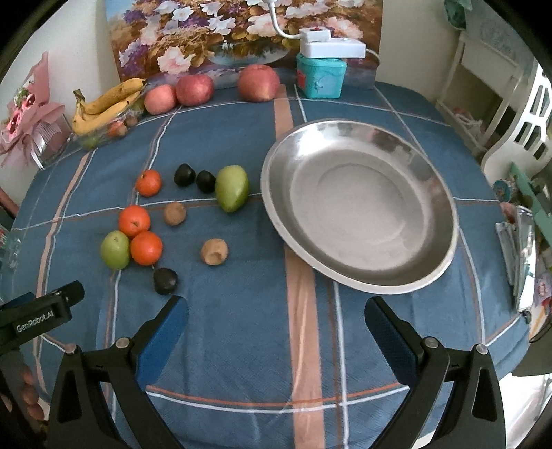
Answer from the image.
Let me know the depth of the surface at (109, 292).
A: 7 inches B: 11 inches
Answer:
A
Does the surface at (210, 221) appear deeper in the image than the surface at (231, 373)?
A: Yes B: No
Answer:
A
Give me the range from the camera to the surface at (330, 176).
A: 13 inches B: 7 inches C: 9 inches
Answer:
C
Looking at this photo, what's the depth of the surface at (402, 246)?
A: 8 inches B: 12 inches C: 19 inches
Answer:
A
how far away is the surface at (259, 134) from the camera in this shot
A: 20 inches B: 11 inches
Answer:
B
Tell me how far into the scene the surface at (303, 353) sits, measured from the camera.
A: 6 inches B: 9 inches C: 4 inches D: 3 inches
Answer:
A
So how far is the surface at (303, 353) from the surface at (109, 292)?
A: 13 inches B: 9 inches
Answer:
B
